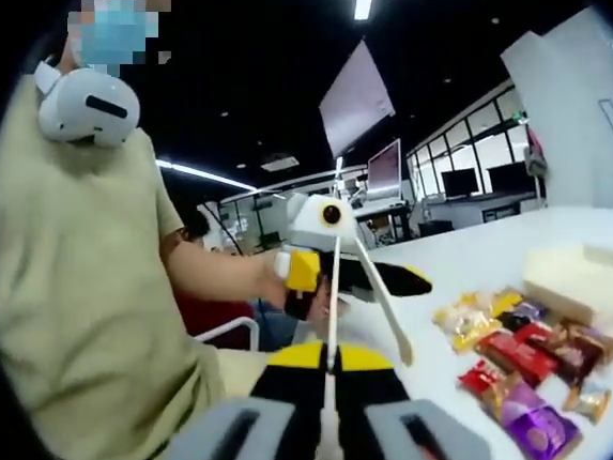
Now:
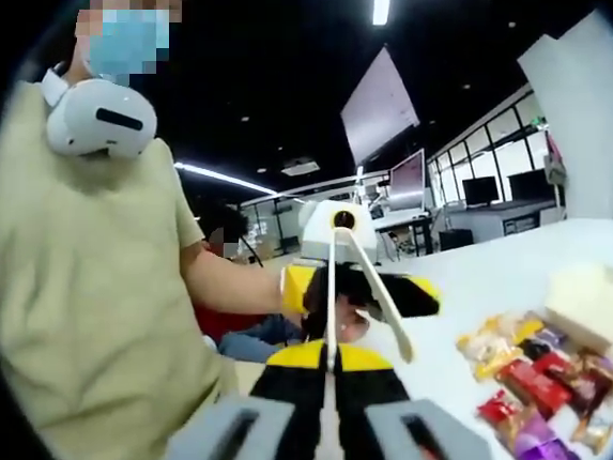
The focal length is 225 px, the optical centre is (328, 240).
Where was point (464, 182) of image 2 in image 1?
[443, 174]
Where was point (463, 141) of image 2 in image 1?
[443, 135]
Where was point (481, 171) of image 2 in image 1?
[461, 164]
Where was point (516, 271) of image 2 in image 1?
[493, 253]
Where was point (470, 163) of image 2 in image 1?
[449, 156]
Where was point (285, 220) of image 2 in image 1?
[265, 217]
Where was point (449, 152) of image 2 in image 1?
[429, 146]
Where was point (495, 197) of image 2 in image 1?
[475, 189]
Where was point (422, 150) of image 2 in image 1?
[398, 140]
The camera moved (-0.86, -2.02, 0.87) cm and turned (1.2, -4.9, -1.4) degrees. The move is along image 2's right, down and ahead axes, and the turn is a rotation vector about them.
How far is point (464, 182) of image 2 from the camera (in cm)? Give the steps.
Match in image 1: (443, 174)
Lens distortion: too large to triangulate
Depth by eye: about 248.1 cm
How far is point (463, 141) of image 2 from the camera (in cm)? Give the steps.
Match in image 1: (443, 135)
Lens distortion: too large to triangulate
Depth by eye: about 384.0 cm
